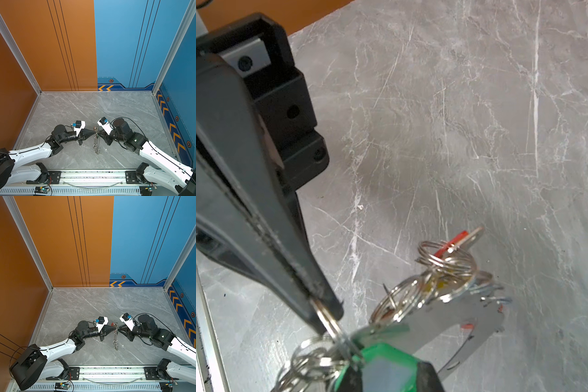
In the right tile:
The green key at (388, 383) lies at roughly 106 millimeters from the camera.
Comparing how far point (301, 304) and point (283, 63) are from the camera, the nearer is point (301, 304).
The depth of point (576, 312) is 276 millimeters.
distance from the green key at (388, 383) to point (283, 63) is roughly 127 millimeters
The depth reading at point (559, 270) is 297 millimeters.
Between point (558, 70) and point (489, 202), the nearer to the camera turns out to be point (489, 202).
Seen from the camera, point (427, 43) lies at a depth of 509 millimeters.
